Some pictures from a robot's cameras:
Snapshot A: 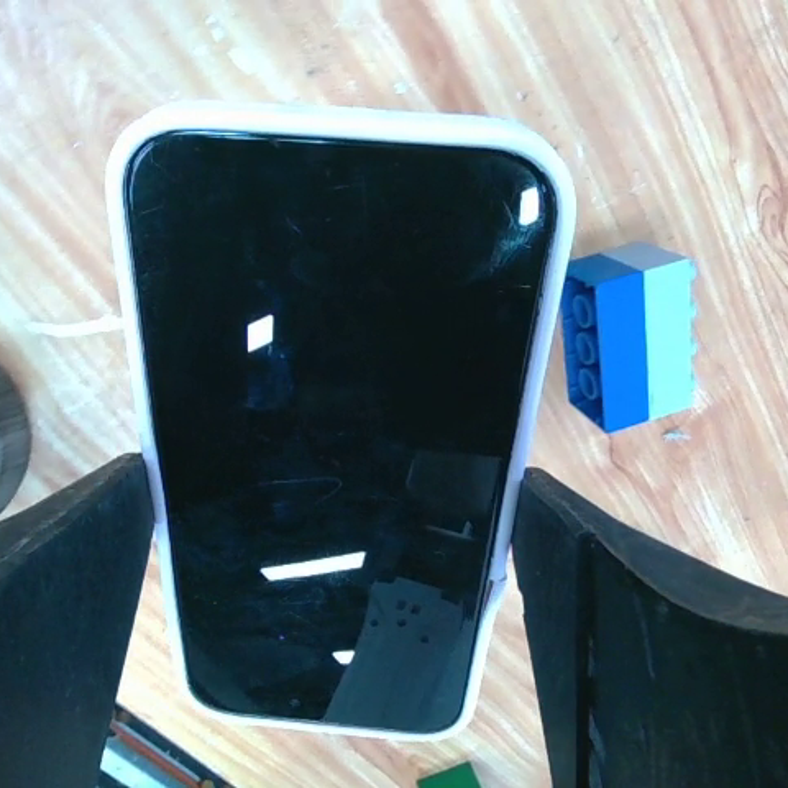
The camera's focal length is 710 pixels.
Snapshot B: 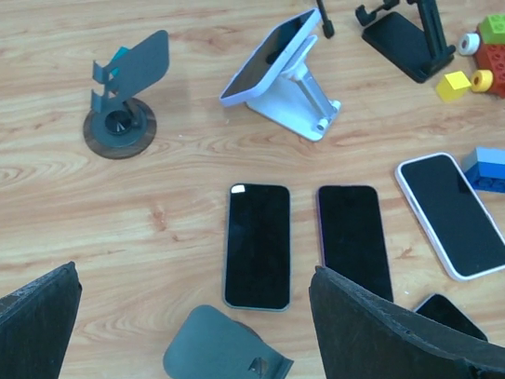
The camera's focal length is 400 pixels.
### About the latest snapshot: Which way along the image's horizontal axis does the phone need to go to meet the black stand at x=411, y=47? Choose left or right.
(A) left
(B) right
(B)

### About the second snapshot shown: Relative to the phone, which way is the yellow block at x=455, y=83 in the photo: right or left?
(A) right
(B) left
(A)

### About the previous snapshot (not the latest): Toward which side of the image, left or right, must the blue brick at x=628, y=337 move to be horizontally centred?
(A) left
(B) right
(A)

